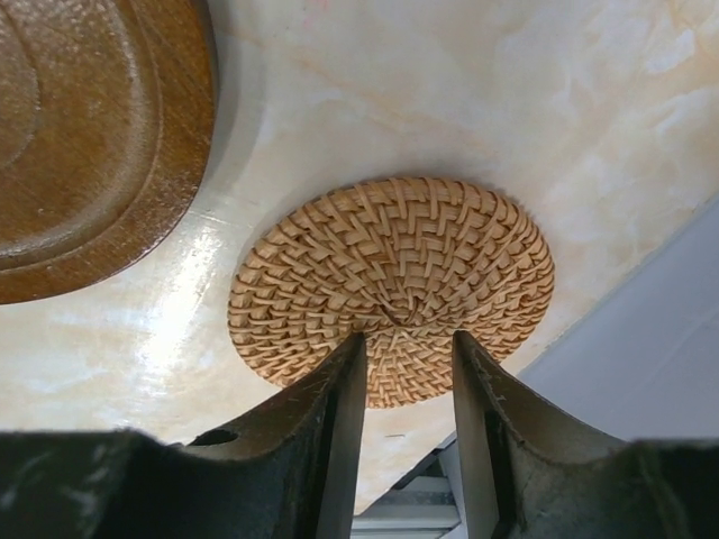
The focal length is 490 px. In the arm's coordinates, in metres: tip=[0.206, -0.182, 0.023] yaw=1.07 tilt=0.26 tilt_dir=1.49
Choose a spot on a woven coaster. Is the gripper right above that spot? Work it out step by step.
Woven coaster: pixel (406, 261)
Spot straight below the gripper: (407, 333)
Gap right in the picture ~ 0.000 m
Gap up in the picture ~ 0.029 m
Picture right, in the arm's axes = (cos(yaw), sin(yaw)) = (cos(1.07), sin(1.07)) = (0.480, 0.877)
Picture up, in the arm's axes = (-sin(yaw), cos(yaw)) = (-0.877, 0.480)
Move = gap right * picture right + gap up * picture up = 0.000 * (0.480, 0.877) + 0.029 * (-0.877, 0.480) = (-0.025, 0.014) m
Goal = tip + move = (0.206, -0.182) + (-0.025, 0.014) = (0.181, -0.168) m
Length of the move = sqrt((-0.025)**2 + 0.014**2) = 0.029 m
Lined up (within 0.02 m)? 0.029 >= 0.02, so no
